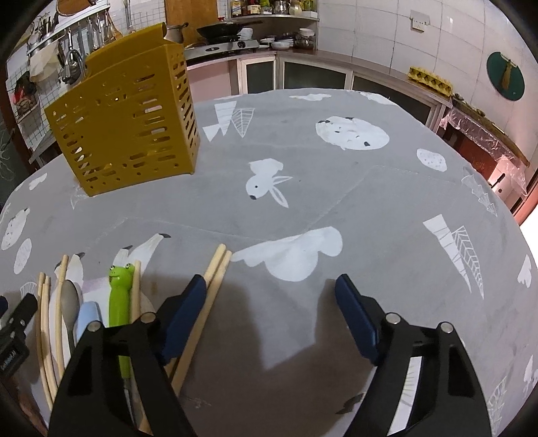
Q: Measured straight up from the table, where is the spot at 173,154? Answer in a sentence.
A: It's 2.3 cm up.
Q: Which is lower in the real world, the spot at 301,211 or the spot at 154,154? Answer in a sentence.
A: It's the spot at 301,211.
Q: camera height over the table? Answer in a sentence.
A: The camera is at 12.3 cm.
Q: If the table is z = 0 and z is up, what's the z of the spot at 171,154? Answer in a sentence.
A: It's 2.3 cm up.
